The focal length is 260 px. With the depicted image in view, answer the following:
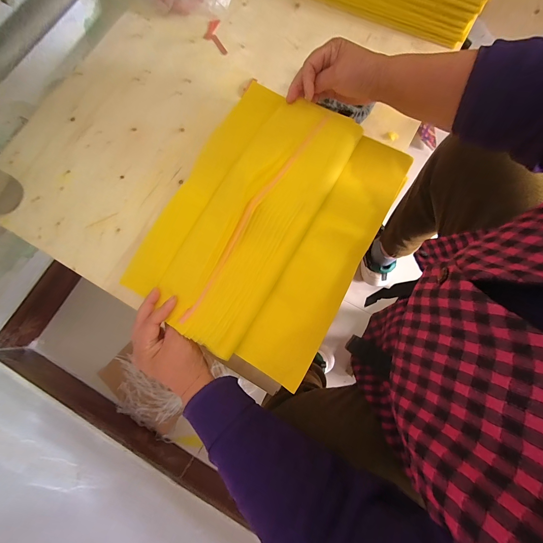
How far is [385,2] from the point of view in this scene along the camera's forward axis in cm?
48.0

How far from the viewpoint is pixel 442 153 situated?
45.1 cm

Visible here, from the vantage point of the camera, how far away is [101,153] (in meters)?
0.463

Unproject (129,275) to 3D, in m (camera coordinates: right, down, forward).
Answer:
(-0.190, 0.005, 0.346)

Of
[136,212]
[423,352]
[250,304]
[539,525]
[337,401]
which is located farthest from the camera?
[136,212]

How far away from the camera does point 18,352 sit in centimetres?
74.7

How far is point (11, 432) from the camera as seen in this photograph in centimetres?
52.2

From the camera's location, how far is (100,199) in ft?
1.462

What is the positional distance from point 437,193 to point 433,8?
0.322 metres

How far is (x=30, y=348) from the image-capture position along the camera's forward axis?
0.792 meters

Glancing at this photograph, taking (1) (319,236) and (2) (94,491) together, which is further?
(2) (94,491)

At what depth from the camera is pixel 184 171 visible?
0.458m

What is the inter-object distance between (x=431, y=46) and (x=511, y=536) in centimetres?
71.4

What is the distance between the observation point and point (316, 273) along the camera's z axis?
1.119ft

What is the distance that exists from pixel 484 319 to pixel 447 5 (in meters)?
0.586

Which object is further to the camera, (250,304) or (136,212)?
(136,212)

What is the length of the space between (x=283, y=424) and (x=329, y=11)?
0.751 meters

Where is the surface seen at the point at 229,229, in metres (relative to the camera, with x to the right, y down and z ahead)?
(-0.053, -0.053, 0.329)

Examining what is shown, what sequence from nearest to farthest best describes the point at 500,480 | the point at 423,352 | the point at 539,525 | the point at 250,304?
the point at 539,525 → the point at 500,480 → the point at 423,352 → the point at 250,304

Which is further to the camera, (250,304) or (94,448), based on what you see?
(94,448)

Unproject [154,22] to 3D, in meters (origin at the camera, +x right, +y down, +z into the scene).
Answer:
(-0.237, -0.504, 0.522)

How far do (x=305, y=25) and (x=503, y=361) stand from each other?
2.114ft

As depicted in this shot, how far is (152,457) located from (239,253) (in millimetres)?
633
